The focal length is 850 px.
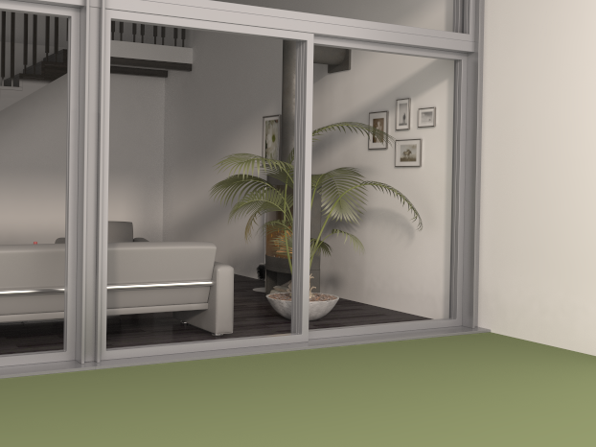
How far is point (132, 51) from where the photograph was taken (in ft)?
36.9

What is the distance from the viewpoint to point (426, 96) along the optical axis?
24.4 feet

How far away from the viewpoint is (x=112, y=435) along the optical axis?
3857 millimetres

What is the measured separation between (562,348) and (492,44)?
241cm

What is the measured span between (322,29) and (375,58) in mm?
2134

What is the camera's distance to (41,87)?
11641mm

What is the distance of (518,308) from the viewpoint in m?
6.56

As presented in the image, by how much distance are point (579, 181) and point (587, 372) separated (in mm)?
1388

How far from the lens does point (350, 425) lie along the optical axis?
412 cm

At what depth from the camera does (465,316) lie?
6930 mm

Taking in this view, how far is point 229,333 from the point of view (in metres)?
6.33

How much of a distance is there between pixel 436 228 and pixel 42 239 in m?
6.49

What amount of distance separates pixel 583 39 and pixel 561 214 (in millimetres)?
1241

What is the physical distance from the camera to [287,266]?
26.7 ft

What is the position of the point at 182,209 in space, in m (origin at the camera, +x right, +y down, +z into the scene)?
(-1.64, -0.20, 12.03)

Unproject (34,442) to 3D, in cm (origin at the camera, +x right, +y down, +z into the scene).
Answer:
(-116, 96, 372)

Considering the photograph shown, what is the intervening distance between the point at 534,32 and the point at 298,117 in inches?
75.1

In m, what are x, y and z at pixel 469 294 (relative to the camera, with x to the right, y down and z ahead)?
(1.37, 0.57, 6.89)

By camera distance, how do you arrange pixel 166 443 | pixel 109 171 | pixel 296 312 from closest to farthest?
pixel 166 443 → pixel 296 312 → pixel 109 171

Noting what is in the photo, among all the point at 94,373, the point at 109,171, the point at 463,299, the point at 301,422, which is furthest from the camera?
the point at 109,171

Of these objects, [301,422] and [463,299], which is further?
[463,299]

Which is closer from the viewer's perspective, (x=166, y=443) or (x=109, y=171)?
(x=166, y=443)

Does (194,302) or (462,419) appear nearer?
(462,419)
